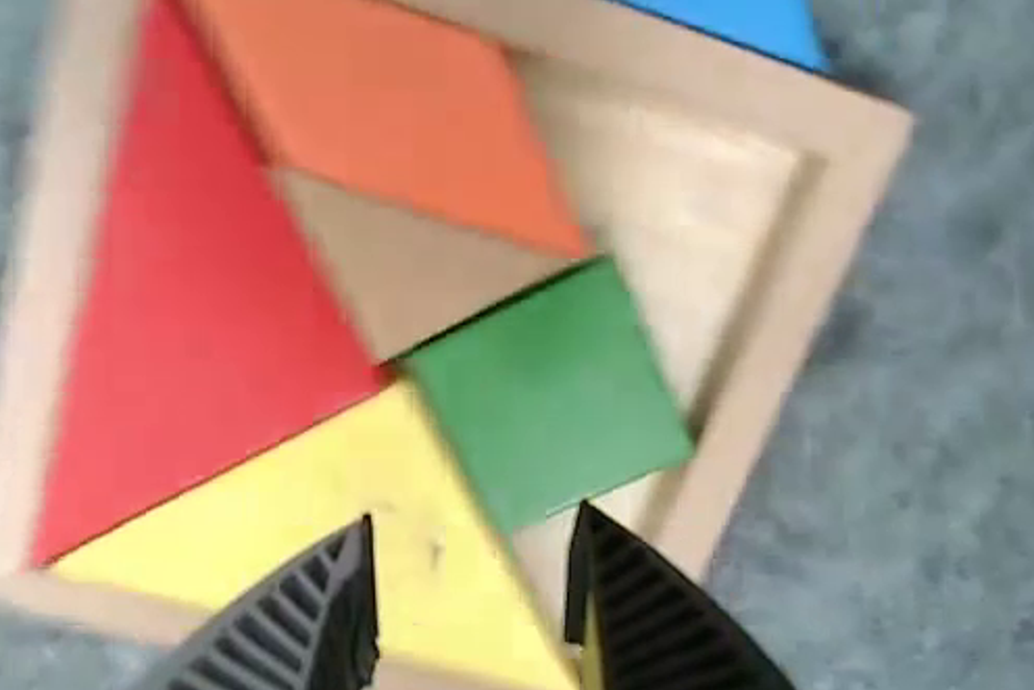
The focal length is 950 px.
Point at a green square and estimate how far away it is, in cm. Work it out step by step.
Pixel: (553, 395)
Edges: (451, 448), (654, 351)
Apparent span = √((654 - 451)² + (448 - 351)²) = 225 px
Physical span ≈ 3.4 cm
Depth = focal length × physical span / apparent span = 950 × 3.4 / 225 = 14.4 cm
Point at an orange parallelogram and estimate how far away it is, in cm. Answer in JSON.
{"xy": [378, 101], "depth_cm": 12.6}
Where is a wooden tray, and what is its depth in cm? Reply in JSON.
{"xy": [849, 180], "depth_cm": 12.8}
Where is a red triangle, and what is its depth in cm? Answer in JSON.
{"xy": [178, 324], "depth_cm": 14.1}
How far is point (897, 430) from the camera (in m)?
0.146
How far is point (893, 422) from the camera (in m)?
0.145
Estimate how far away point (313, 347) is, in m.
0.141
